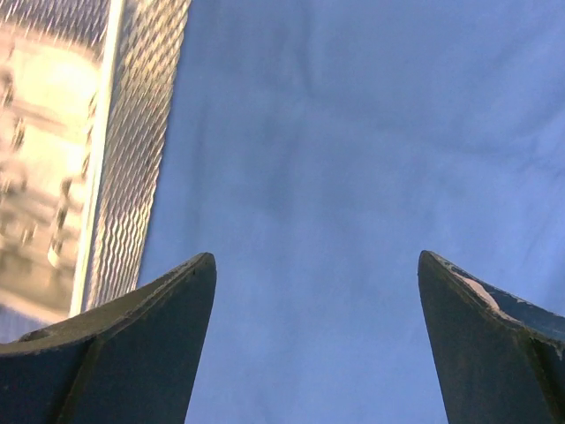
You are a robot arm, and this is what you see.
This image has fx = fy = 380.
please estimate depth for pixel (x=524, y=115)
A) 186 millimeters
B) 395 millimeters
A
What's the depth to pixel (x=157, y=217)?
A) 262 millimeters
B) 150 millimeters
A
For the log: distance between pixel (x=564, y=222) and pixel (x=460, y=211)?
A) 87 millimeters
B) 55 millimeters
B
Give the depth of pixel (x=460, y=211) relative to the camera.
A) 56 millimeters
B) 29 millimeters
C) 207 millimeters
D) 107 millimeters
C
